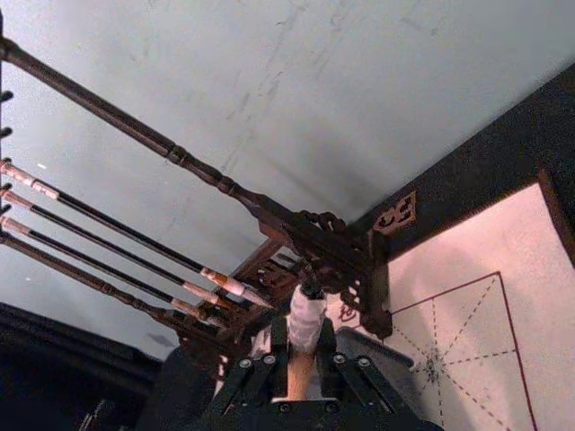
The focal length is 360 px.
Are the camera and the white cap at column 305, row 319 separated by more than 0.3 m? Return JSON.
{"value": false}
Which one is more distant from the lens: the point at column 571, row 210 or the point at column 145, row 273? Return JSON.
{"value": "point at column 145, row 273"}
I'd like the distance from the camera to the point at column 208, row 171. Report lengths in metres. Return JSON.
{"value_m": 0.254}
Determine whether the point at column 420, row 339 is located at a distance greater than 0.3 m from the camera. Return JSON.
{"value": false}
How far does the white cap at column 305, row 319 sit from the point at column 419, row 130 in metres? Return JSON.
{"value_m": 0.242}
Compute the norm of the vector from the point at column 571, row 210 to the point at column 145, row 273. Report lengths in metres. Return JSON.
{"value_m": 0.610}
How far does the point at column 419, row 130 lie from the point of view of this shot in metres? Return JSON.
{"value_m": 0.320}
